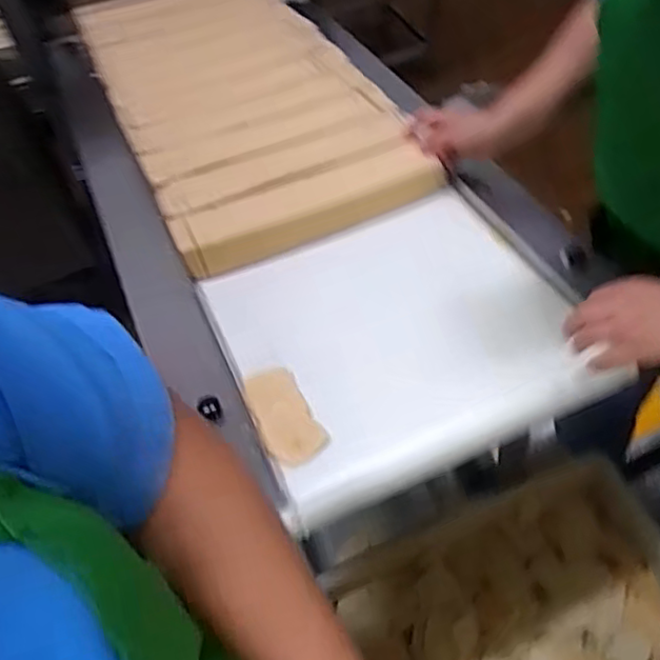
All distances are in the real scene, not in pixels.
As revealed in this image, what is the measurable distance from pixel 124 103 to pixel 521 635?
1.066 metres

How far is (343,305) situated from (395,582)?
0.455 meters

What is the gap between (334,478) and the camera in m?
0.666

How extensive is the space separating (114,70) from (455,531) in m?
1.011

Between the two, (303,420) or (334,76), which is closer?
(303,420)

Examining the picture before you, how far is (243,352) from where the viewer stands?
35.62 inches

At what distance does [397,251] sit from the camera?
89.4cm

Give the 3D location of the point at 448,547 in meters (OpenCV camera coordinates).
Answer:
(0.202, 0.367, 1.079)

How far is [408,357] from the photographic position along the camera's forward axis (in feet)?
2.953

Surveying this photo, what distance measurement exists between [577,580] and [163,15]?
1285mm

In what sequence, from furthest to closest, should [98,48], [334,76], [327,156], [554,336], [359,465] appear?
[98,48] → [334,76] → [327,156] → [554,336] → [359,465]

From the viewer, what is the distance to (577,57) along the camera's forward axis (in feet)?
2.753

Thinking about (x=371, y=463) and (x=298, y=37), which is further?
(x=298, y=37)

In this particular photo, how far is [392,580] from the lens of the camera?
40.39 inches

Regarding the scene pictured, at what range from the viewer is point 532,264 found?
2.749 ft

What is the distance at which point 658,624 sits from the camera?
951 millimetres

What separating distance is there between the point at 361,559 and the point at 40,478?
859 mm

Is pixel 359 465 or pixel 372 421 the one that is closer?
pixel 359 465

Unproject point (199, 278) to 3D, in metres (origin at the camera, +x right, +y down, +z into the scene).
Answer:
(-0.164, -0.066, 0.864)

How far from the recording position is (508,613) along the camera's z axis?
1.021m

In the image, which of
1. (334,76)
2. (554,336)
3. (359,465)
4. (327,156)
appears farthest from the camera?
(334,76)

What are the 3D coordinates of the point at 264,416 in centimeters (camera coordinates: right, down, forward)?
(-6.6, 9.1, 69.3)

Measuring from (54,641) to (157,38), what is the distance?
4.080 feet
